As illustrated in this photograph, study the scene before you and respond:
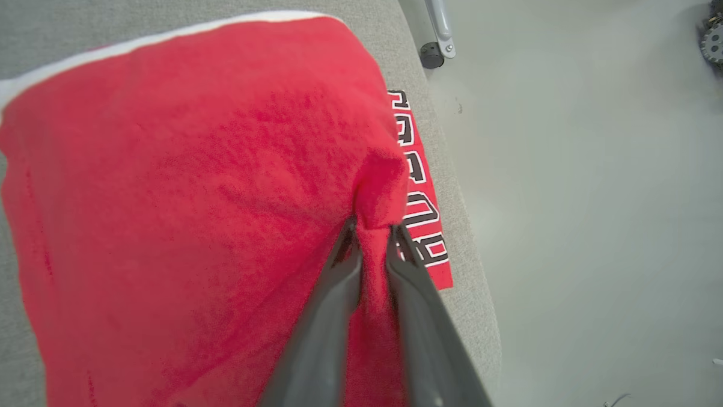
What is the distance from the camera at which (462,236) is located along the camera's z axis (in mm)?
262

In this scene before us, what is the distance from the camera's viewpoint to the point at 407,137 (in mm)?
243

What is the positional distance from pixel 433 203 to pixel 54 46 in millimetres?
265

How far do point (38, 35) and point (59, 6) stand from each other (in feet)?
0.074

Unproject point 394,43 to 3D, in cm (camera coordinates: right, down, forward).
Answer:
(3.0, -14.5, 26.6)

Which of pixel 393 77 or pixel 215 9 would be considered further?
pixel 393 77

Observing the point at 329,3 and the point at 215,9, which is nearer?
the point at 215,9

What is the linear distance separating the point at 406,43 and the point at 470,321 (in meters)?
0.256

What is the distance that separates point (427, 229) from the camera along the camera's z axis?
0.775 feet

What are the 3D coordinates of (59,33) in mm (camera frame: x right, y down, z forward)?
(-174, -98, 159)

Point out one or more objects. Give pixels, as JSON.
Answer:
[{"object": "red garment", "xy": [187, 194]}, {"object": "cushion", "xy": [1, 356]}]

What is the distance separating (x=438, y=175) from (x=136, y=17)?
0.795 feet

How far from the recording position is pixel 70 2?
0.164m

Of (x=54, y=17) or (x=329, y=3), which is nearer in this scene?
(x=54, y=17)

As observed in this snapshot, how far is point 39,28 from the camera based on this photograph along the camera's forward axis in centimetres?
15.5

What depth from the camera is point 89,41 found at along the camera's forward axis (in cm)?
16.5

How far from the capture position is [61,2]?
0.162m

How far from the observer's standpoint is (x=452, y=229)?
0.258m
